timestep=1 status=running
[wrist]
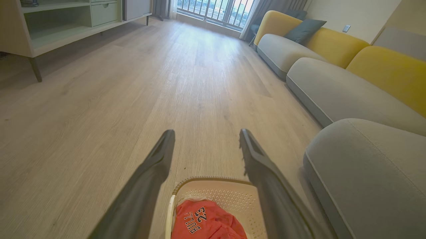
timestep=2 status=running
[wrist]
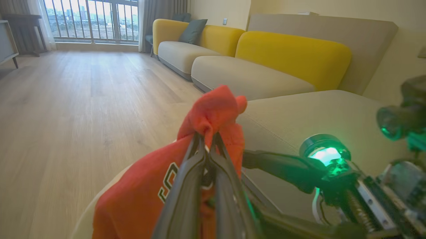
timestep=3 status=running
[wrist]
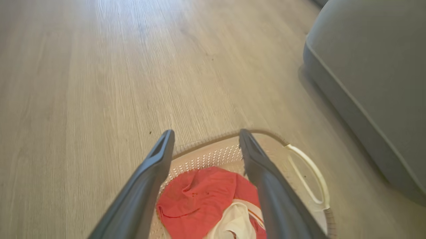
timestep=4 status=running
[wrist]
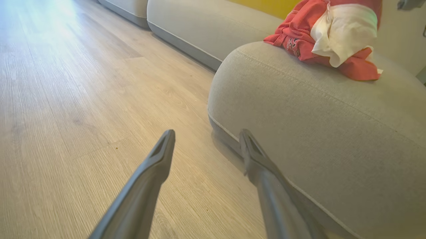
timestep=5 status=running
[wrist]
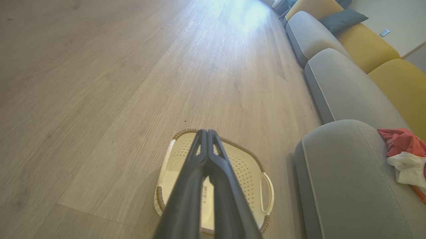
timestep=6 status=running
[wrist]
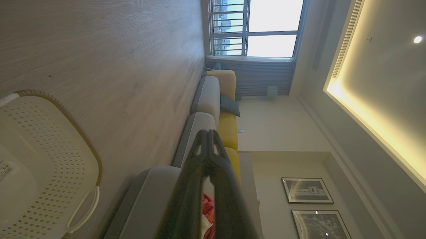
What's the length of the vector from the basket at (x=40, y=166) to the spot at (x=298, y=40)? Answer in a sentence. That's roughly 190.9 in.
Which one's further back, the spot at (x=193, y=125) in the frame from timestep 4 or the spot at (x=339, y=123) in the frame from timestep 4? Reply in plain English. The spot at (x=193, y=125) in the frame from timestep 4, by depth.
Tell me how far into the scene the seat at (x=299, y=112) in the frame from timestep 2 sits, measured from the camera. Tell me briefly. Looks like 25.7 in.
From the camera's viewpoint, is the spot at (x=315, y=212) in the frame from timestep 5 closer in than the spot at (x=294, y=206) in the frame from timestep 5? yes
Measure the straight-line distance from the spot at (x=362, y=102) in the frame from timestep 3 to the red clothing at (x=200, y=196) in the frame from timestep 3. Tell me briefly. ~18.0 in
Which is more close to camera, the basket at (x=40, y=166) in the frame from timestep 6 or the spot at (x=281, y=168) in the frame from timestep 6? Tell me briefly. The basket at (x=40, y=166) in the frame from timestep 6.
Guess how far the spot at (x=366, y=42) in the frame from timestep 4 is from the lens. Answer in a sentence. The depth is 12.2 in.
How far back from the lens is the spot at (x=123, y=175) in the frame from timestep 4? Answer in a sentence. It's about 17.8 in away.
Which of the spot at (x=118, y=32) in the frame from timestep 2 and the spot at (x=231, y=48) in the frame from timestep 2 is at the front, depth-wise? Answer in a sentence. The spot at (x=231, y=48) in the frame from timestep 2 is closest.
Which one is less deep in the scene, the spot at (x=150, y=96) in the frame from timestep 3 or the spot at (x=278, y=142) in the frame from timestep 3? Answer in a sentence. It's the spot at (x=278, y=142) in the frame from timestep 3.
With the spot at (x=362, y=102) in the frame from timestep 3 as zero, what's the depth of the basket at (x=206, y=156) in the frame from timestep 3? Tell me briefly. Something like -2.9 in.
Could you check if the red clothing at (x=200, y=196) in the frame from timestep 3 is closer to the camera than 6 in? no
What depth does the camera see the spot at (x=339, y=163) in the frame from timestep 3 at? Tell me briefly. About 17.8 in from the camera.
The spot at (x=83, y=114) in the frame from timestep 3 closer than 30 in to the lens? yes
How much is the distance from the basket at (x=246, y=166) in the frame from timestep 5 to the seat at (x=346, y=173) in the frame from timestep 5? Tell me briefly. Close to 13.5 in.
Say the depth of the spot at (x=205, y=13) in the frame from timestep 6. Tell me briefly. Around 137.5 in.
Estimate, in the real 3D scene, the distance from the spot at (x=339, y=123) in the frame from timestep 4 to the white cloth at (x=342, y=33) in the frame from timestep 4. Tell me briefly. Around 7.1 in.
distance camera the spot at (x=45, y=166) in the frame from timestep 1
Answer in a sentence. The depth is 20.4 in.
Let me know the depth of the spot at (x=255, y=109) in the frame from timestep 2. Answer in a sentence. It's about 26.5 in away.
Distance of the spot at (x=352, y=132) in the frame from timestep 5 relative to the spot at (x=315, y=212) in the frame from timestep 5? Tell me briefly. About 12.7 in apart.
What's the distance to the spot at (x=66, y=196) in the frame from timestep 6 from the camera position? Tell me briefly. 15.7 in.
